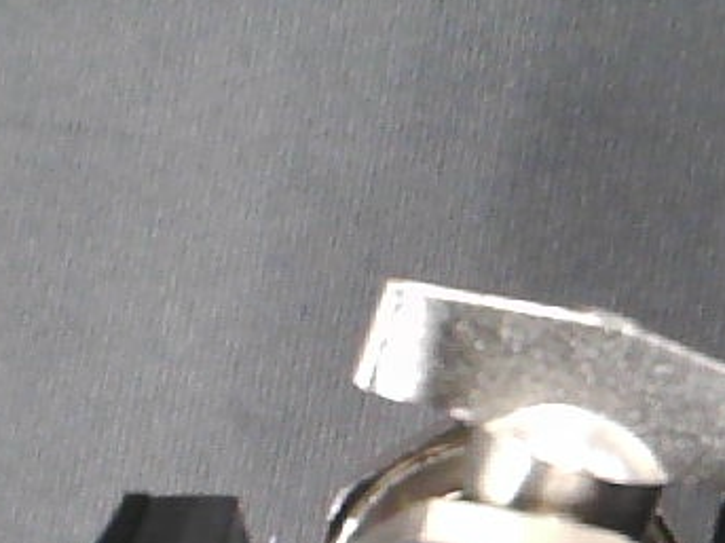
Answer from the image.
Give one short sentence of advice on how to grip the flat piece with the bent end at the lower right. Grip it firmly across its flat faces, as its smooth surface could slip.
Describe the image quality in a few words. Grainy and soft, with overexposed highlights.
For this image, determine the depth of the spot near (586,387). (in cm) It's about 9.8 cm away.
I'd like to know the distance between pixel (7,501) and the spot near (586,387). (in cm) ~23.8 cm
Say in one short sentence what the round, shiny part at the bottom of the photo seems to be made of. It seems to be made of polished metal.
